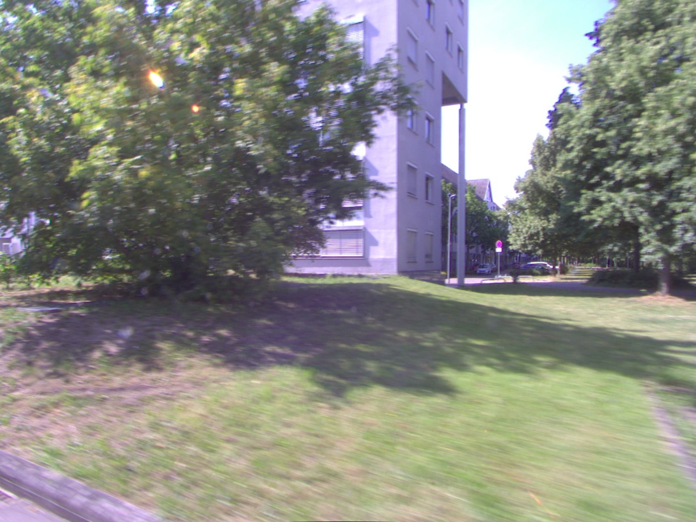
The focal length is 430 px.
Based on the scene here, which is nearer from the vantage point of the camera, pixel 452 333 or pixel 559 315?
pixel 452 333

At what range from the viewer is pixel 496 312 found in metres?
9.22

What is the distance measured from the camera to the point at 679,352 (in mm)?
6605

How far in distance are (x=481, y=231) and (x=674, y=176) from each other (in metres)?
44.3

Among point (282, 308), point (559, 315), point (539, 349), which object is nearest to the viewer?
point (539, 349)

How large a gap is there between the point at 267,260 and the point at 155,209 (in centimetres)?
181

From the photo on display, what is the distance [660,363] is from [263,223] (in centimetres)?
626

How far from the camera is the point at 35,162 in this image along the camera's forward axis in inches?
277

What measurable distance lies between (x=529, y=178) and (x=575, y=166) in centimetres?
1682

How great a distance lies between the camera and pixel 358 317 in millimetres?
7301

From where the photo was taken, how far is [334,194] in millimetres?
7446

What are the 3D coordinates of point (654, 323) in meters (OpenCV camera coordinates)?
(7.15, 1.40, 10.08)

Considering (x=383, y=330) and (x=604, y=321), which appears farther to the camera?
(x=604, y=321)

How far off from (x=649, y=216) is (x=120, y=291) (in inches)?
637

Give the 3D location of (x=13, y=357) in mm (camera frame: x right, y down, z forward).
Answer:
(-3873, 1073, 4843)

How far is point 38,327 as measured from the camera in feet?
18.2

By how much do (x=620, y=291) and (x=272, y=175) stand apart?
64.7ft

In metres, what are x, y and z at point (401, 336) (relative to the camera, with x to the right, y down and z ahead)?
(0.80, 1.07, 6.34)

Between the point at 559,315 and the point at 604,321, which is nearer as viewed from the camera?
the point at 604,321

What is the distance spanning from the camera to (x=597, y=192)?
17.2 meters

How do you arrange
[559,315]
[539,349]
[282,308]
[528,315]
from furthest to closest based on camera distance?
1. [559,315]
2. [528,315]
3. [282,308]
4. [539,349]

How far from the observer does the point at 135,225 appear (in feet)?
21.8

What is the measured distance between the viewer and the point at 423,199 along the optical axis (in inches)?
880
